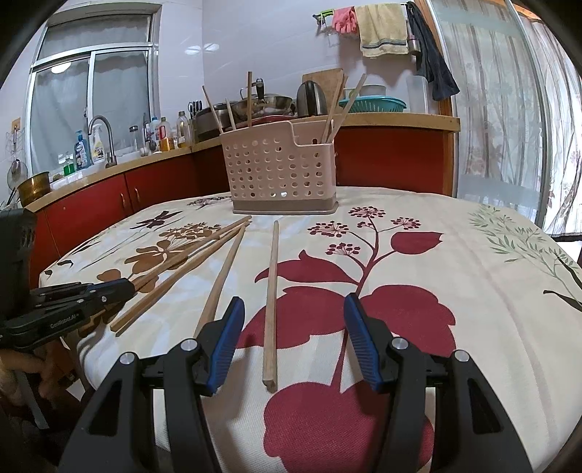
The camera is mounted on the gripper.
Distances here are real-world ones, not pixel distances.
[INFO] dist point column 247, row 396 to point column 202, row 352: 4.5 cm
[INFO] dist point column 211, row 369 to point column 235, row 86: 177.5 cm
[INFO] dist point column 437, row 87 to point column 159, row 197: 137.8 cm
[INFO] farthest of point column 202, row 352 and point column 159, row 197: point column 159, row 197
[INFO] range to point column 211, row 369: 6.8 cm
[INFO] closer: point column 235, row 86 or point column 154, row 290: point column 154, row 290
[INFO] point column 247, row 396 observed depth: 9.6 cm
